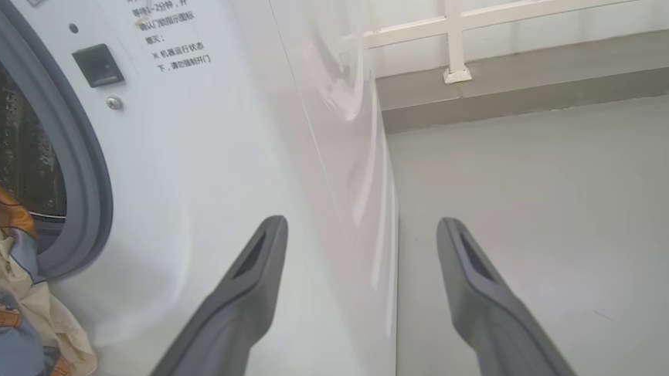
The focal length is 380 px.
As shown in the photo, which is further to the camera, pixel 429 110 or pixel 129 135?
pixel 429 110

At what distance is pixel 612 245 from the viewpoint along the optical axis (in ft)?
1.92

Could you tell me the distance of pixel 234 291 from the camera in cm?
8.1

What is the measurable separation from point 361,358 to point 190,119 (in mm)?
253

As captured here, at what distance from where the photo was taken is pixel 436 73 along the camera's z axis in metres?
1.18

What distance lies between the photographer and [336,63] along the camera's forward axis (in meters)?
0.36

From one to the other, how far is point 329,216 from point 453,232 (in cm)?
19.1

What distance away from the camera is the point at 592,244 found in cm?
59.7

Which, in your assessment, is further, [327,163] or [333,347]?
[333,347]

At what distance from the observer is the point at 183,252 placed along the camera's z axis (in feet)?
0.94

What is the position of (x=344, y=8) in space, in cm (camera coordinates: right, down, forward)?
(1.2, -20.5, 43.7)

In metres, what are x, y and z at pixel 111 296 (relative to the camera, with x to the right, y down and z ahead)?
(-0.209, 0.101, 0.359)

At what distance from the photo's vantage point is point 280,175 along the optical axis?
0.754 feet

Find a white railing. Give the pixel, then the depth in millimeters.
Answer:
(552, 1), 971 millimeters

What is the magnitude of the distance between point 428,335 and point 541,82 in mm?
766

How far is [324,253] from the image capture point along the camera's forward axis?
0.883 feet

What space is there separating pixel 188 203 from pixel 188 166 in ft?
0.10

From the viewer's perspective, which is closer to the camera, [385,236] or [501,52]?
[385,236]
